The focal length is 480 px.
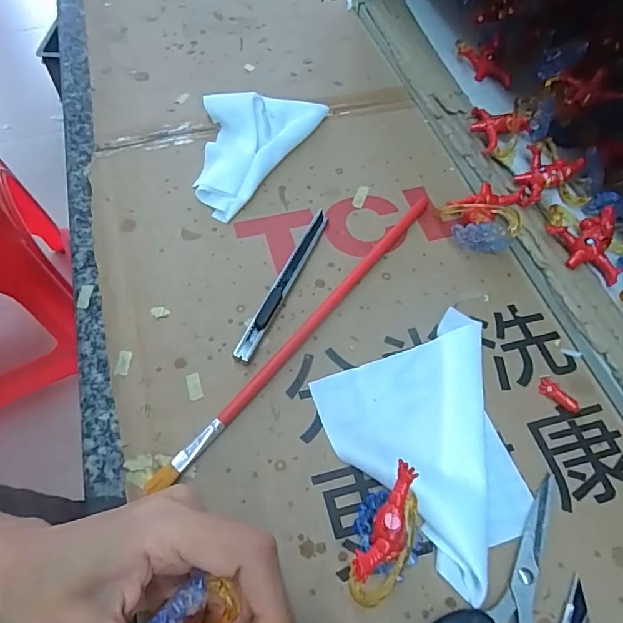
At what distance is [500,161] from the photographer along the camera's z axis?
354 mm

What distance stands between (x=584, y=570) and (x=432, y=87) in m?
0.351

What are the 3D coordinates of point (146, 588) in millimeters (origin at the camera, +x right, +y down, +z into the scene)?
(-65, 108, 189)

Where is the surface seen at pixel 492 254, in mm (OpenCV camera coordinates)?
(123, -40, 338)

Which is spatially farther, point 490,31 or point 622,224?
point 490,31

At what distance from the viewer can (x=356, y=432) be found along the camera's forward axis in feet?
0.888

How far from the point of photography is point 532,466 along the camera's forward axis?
270 mm

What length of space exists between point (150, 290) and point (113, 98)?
0.206 meters

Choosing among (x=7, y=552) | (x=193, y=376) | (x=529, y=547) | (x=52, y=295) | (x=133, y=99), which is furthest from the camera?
(x=52, y=295)

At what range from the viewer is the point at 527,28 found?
41.2 centimetres

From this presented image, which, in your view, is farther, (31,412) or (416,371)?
(31,412)

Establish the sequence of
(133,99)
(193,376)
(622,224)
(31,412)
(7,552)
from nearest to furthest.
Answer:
1. (7,552)
2. (193,376)
3. (622,224)
4. (133,99)
5. (31,412)

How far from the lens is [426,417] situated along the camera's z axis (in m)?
0.275

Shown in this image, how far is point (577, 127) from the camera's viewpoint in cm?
36.8

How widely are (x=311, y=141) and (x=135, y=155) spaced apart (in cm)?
14.1

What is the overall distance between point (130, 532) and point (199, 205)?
0.227 meters

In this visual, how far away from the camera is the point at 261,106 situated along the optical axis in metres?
0.378

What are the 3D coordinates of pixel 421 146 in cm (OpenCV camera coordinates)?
(8.9, -13.5, 39.2)

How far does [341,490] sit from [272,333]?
0.324 feet

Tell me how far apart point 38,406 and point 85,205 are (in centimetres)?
90.5

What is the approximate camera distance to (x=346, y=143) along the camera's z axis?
1.261ft

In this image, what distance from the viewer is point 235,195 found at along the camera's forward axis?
340 mm

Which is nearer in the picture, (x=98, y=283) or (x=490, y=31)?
(x=98, y=283)
